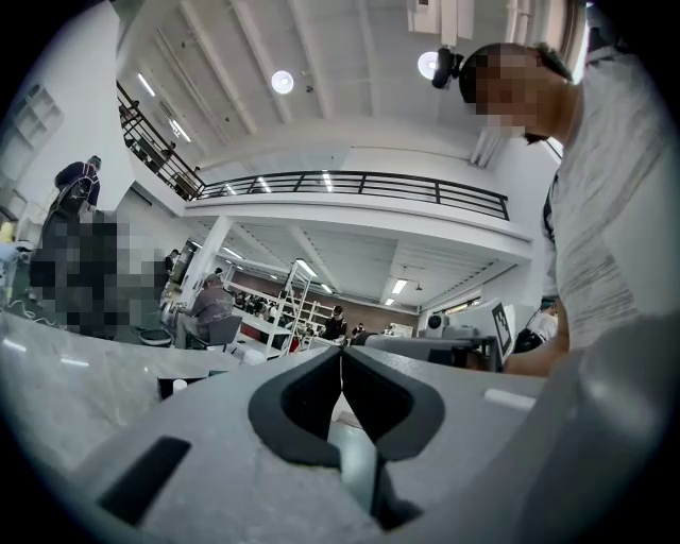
If I'm looking through this camera, how far away is point (219, 342)? Give it in feet. Number only. 5.1
When you look at this photo, can you tell me which of the two, point (471, 237) or point (250, 179), is positioned farther away from the camera that took it? point (250, 179)
Need to know the nearer one: point (309, 268) or point (438, 318). point (438, 318)
